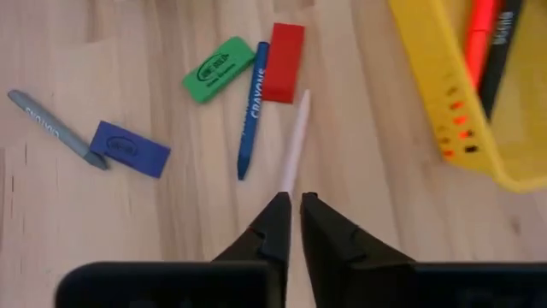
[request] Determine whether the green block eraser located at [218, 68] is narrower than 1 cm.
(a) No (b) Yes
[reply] (a)
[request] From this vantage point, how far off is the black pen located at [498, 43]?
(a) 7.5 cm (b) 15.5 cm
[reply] (b)
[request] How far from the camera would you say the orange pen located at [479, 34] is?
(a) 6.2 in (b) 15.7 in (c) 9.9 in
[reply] (a)
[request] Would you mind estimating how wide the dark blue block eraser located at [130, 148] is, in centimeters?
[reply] 2.1 cm
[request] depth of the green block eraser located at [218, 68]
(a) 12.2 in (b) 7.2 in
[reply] (b)
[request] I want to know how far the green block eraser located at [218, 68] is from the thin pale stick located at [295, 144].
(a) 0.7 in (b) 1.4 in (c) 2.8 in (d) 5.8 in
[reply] (c)
